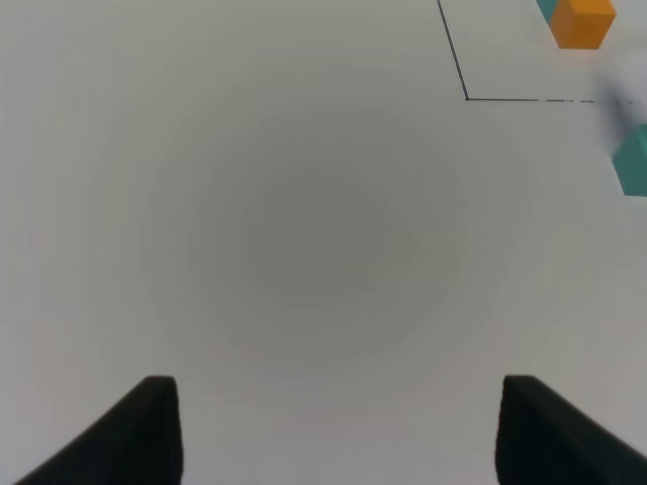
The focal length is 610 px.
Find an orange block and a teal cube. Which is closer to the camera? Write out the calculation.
Orange block: pixel (580, 22), depth ≈ 48.2 cm
Teal cube: pixel (630, 159), depth ≈ 41.3 cm
Comparison: 41.3 < 48.2
Answer: teal cube
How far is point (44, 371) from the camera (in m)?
0.31
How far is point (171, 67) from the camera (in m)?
0.45
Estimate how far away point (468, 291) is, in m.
0.36
